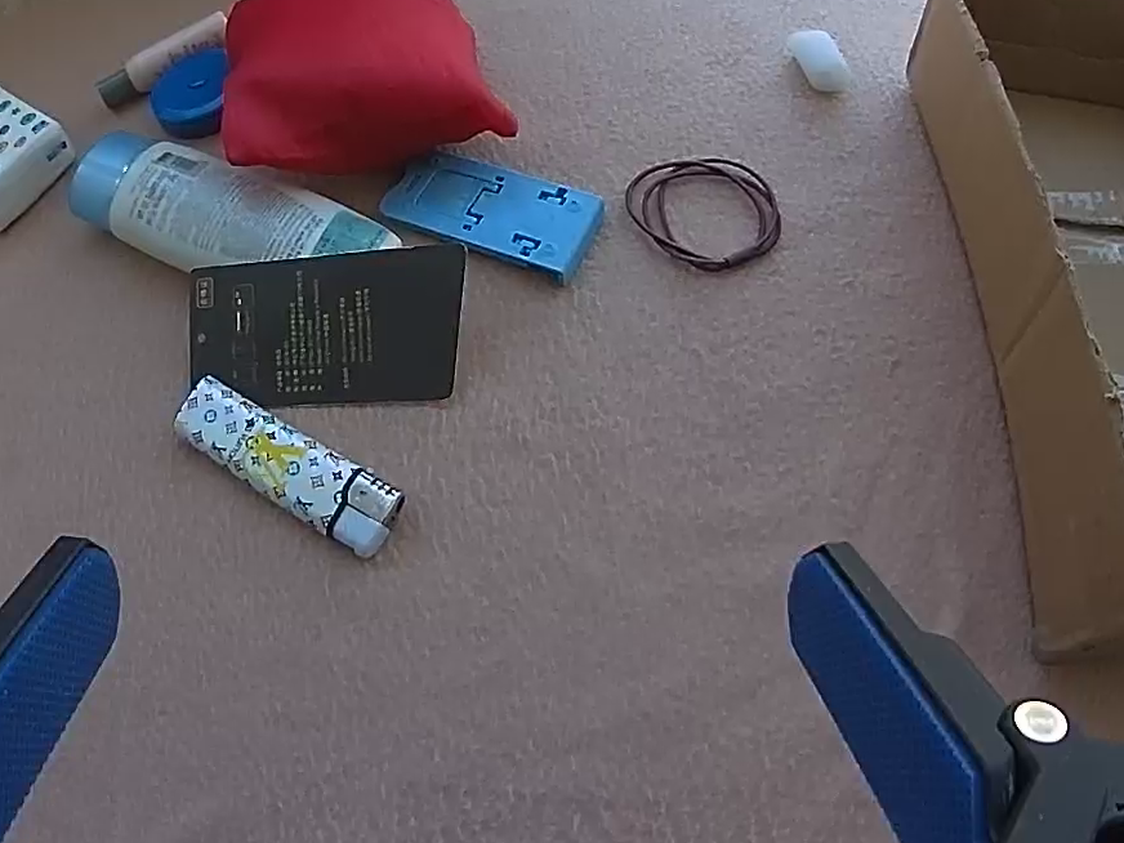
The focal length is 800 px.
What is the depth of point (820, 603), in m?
0.093
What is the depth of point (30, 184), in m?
0.318
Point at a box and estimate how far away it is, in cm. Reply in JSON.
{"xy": [1102, 204], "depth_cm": 24.6}
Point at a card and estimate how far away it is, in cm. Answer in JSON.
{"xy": [343, 325], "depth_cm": 25.4}
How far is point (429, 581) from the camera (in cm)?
22.0
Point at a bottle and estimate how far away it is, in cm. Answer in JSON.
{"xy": [192, 209], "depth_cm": 27.3}
